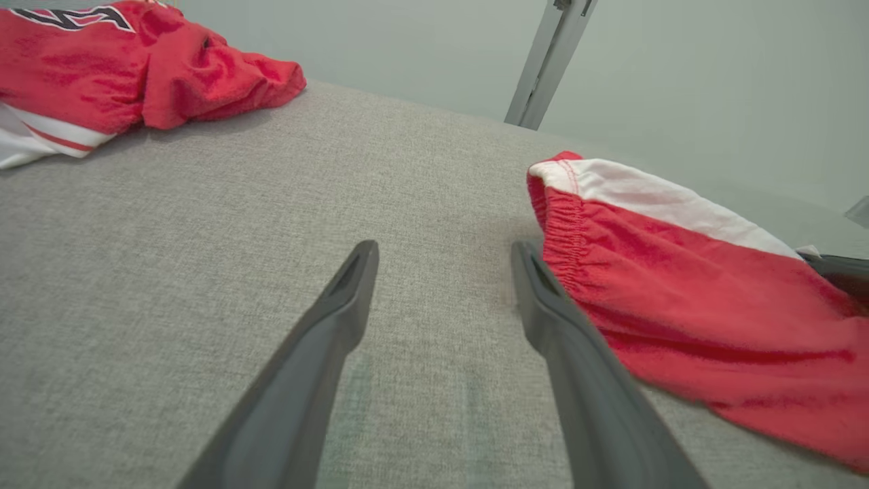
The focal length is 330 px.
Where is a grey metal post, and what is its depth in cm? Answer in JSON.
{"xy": [550, 60], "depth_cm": 60.1}
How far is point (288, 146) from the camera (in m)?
0.234
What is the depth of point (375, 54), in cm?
59.2
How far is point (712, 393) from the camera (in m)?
0.150
